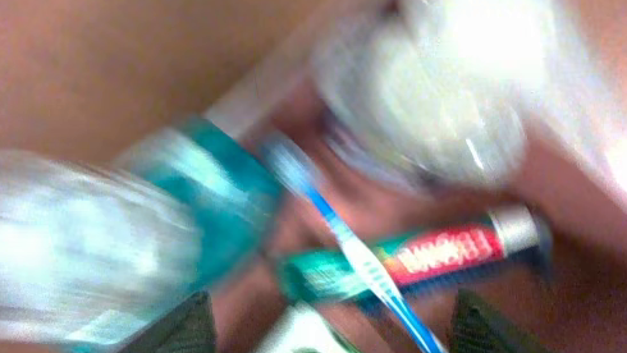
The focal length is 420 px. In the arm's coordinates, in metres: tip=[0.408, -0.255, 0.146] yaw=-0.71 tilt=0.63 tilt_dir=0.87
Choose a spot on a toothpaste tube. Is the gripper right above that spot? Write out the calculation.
Toothpaste tube: at (444, 256)
Where the gripper would land: (335, 269)
Error right in the picture ≈ 0.062 m
Error up in the picture ≈ 0.008 m
Picture right, in the arm's axes = (cos(yaw), sin(yaw)) = (cos(-0.71), sin(-0.71)) = (0.758, -0.652)
Picture up, in the arm's axes = (-sin(yaw), cos(yaw)) = (0.652, 0.758)
Move = error right × picture right + error up × picture up = 0.062 × (0.758, -0.652) + 0.008 × (0.652, 0.758) = (0.052, -0.034) m
Goal = tip + move = (0.408, -0.255) + (0.052, -0.034) = (0.460, -0.289) m
Length of the move = √(0.052² + (-0.034)²) = 0.062 m
Lined up (within 0.02 m)? 0.062 ≥ 0.02, so no
